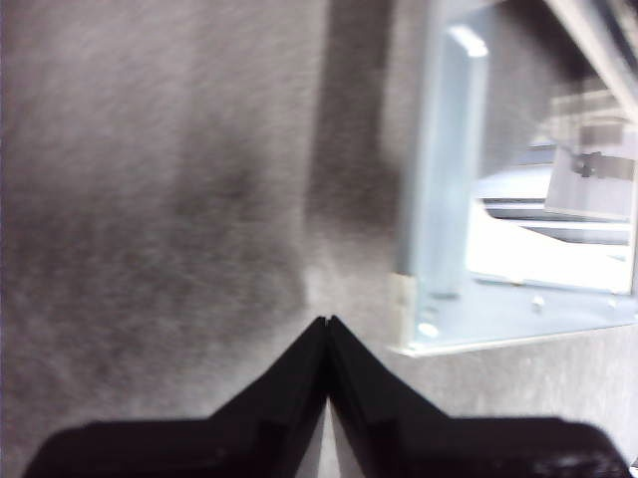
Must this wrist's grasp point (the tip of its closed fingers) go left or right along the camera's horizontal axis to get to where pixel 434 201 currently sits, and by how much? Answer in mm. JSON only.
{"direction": "right", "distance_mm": 26}

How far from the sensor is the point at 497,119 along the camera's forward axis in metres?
0.232

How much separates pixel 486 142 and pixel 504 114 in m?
0.025

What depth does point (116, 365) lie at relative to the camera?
0.102 meters

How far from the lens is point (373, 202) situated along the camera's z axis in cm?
16.5

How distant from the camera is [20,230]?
87 mm

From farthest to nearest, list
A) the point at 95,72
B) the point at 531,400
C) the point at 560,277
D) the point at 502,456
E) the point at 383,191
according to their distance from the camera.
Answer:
the point at 531,400
the point at 560,277
the point at 383,191
the point at 95,72
the point at 502,456

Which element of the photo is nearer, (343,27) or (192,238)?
(192,238)

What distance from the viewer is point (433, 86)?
0.112 metres

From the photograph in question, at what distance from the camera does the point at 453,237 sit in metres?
0.119

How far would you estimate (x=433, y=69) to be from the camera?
0.371 ft

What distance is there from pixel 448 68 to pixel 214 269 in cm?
8.0

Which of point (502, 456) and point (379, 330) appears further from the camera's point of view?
point (379, 330)

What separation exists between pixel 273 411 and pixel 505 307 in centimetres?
9.5

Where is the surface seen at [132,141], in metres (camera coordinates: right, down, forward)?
(-0.043, -0.022, 0.102)

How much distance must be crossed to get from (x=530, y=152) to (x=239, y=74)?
20.2 centimetres

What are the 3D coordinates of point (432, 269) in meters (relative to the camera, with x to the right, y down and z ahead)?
(0.026, 0.007, 0.113)

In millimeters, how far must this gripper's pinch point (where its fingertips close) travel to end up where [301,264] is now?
30

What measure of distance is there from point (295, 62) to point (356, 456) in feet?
0.348

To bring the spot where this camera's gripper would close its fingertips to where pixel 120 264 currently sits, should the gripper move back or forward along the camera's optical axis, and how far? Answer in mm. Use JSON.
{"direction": "back", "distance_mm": 22}

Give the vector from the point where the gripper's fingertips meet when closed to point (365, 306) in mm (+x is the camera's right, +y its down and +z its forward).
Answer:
(13, -5, 43)

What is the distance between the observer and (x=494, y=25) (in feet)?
0.724

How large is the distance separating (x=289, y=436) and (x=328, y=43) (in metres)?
0.116

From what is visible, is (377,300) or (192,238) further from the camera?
(377,300)

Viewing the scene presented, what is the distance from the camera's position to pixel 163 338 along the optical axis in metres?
0.110

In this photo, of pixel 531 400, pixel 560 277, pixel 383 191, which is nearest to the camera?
pixel 383 191

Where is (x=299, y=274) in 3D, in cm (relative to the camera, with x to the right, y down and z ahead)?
(-0.8, 1.1, 14.1)
